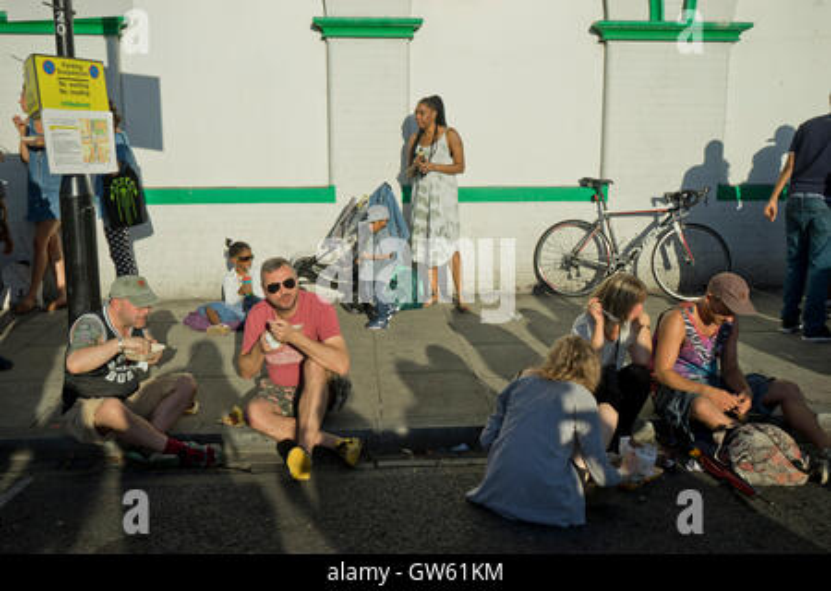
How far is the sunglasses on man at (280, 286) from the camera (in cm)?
460.0
